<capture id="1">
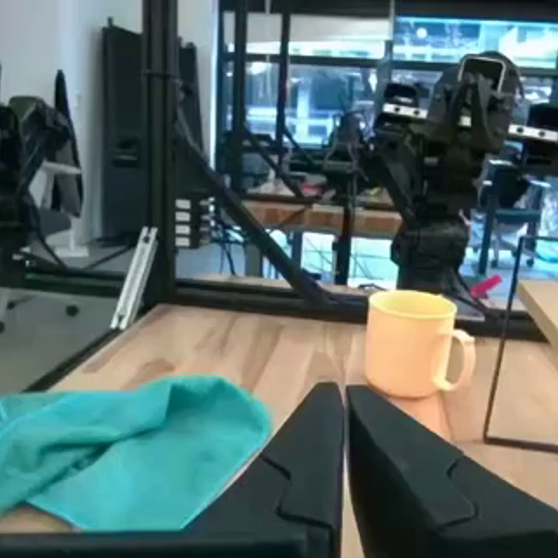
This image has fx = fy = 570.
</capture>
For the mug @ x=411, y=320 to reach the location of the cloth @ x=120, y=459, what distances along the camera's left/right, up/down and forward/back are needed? Left by 23.3cm; down by 9.8cm; back by 12.5cm
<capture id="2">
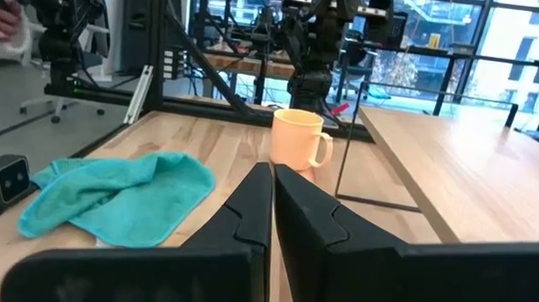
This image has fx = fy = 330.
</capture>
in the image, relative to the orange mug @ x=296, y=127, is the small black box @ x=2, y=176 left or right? Left
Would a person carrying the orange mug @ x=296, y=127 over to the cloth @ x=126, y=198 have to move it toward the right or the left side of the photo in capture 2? Left
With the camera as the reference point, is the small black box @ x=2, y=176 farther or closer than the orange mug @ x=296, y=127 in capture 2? Closer
